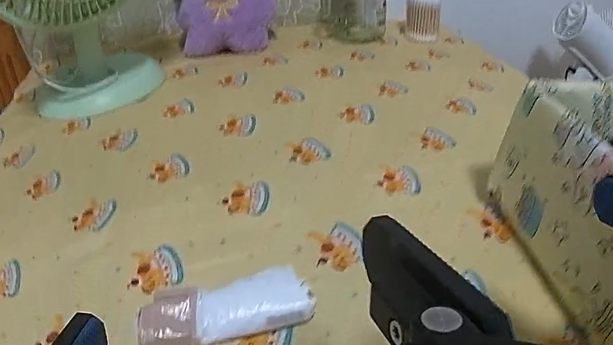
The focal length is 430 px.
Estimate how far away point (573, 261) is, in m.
0.193
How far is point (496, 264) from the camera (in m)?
0.243
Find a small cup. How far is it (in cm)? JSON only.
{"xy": [423, 18], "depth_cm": 57.7}
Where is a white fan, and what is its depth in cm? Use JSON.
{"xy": [608, 42], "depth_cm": 55.8}
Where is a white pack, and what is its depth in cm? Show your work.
Pixel: (228, 315)
Opposite edges: (136, 328), (312, 293)
Size in pixels = √((312 − 136)² + (328 − 293)²) = 179 px
Real size ≈ 9.4 cm
Depth = focal length × real size / size in pixels = 430 × 9.4 / 179 = 22.6 cm
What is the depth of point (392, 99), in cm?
43.2
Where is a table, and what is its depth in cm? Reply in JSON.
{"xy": [262, 160], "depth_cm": 35.2}
